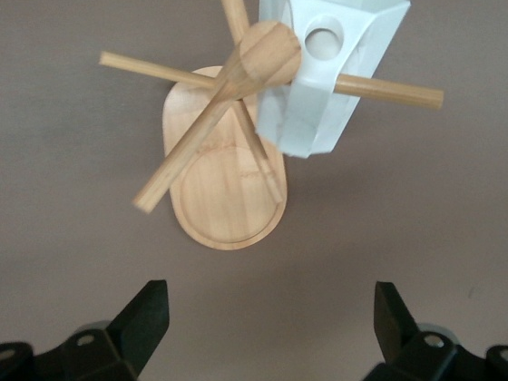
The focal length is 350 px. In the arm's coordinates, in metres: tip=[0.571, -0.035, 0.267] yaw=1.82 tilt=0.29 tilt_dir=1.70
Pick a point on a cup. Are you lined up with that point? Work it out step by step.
Cup: at (318, 48)
Where the gripper would land: (220, 196)
Offset right in the image ≈ 0.026 m
Offset up in the image ≈ 0.116 m
Image right, in the arm's axes = (cos(yaw), sin(yaw)) = (cos(1.82), sin(1.82)) = (-0.247, 0.969)
Image up, in the arm's axes = (-sin(yaw), cos(yaw)) = (-0.969, -0.247)
Move = offset right × image right + offset up × image up = 0.026 × (-0.247, 0.969) + 0.116 × (-0.969, -0.247) = (-0.119, -0.003) m
Goal = tip + move = (0.571, -0.035) + (-0.119, -0.003) = (0.452, -0.038) m
Distance to move = √((-0.119)² + (-0.003)²) = 0.119 m
Lined up (within 0.02 m)? 0.119 ≥ 0.02, so no
